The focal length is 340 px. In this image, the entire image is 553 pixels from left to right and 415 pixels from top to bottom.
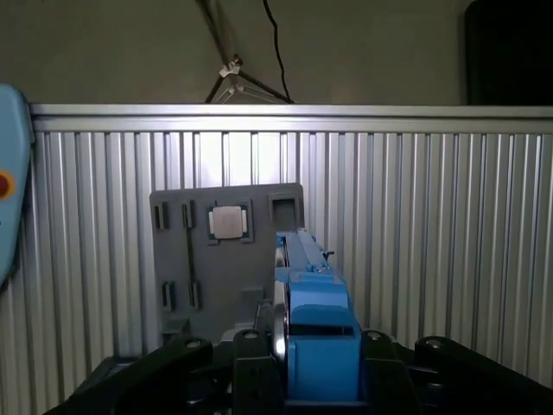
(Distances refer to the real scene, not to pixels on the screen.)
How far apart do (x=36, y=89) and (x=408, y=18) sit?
134.5 cm

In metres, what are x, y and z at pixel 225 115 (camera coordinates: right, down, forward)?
(-0.069, -0.129, 0.457)

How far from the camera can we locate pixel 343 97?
3.977 ft

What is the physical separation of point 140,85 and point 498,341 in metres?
1.238

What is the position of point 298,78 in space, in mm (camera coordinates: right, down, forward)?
(76, -470, 1200)

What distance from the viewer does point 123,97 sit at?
118.9 centimetres

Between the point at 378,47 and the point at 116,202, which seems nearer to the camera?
the point at 116,202

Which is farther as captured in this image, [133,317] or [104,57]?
[104,57]

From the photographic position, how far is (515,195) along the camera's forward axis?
0.480 m

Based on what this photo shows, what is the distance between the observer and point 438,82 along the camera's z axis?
121.7 cm

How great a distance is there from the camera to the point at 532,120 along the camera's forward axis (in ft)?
1.548

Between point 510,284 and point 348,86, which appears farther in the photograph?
point 348,86

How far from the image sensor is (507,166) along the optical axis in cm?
47.6

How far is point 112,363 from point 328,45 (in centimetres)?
116.0

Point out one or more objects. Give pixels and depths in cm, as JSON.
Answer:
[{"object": "holder plate", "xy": [225, 259], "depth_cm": 46.6}, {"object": "disk", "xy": [315, 303], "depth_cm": 11.2}]

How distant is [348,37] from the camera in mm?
1205

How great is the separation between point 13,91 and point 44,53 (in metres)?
0.997

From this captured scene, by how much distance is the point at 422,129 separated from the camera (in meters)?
0.467
